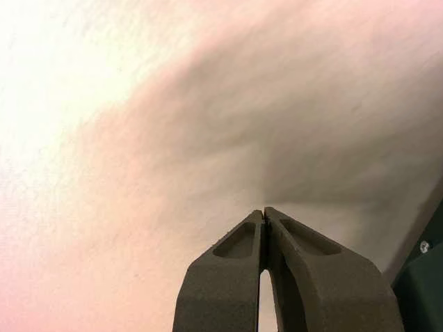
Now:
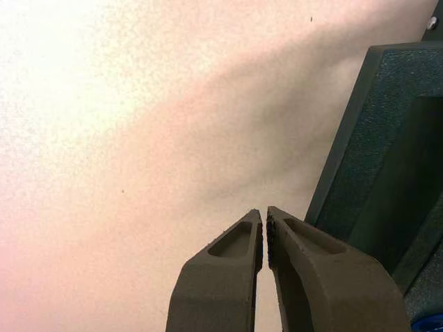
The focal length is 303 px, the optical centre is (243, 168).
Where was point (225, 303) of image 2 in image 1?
on the gripper
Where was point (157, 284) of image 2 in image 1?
out of view
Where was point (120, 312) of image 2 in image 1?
out of view
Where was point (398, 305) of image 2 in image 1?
on the gripper
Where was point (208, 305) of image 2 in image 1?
on the gripper
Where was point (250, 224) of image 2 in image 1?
on the gripper
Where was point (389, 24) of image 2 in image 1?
[419, 125]
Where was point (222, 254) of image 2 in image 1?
on the gripper
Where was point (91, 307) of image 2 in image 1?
out of view
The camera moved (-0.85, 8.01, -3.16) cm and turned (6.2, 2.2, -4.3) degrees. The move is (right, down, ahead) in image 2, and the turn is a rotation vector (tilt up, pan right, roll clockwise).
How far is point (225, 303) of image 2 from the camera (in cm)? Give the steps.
In image 1: it moves with the camera, so can't triangulate
Estimated depth ≈ 6.9 cm
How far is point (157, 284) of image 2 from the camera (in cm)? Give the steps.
In image 1: out of view, so can't triangulate
Estimated depth ≈ 27.4 cm
